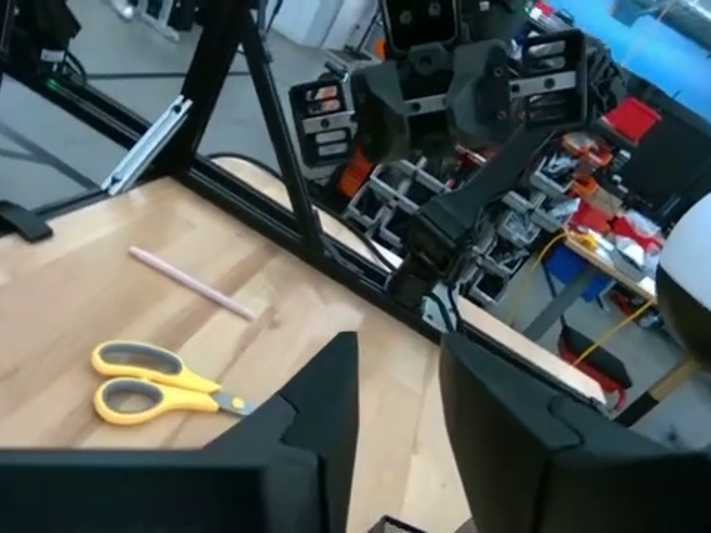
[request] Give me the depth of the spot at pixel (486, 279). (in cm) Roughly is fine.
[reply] 232 cm
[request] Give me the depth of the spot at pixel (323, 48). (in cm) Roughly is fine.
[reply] 559 cm
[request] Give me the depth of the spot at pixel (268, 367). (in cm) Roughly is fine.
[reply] 45 cm
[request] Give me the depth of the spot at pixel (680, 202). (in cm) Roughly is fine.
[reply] 387 cm
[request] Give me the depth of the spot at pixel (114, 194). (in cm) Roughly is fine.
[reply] 55 cm
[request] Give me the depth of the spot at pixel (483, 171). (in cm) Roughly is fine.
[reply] 60 cm
